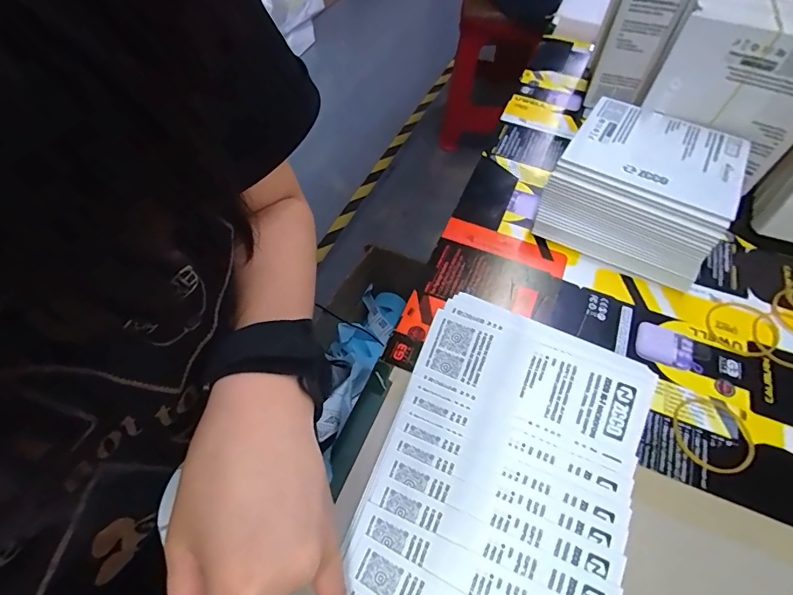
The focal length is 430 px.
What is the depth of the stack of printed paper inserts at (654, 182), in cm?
34.5
